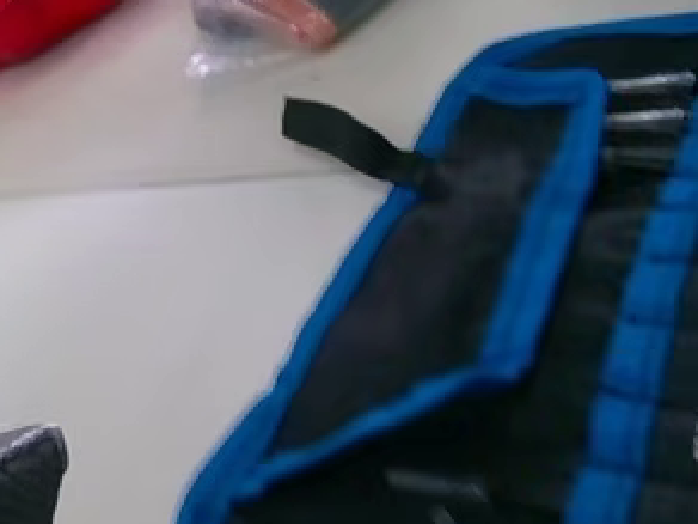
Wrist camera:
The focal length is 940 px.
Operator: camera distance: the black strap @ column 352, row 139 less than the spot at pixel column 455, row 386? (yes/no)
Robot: No.
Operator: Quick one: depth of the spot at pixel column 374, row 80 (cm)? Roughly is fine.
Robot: Approximately 34 cm.
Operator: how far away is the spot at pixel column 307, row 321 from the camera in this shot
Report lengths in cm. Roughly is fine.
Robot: Approximately 24 cm.
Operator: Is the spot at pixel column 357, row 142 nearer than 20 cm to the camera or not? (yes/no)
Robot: No.
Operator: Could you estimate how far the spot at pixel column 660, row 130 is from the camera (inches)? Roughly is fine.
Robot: Approximately 10 in.
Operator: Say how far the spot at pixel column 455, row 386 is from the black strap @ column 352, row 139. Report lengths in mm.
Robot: Approximately 124 mm.
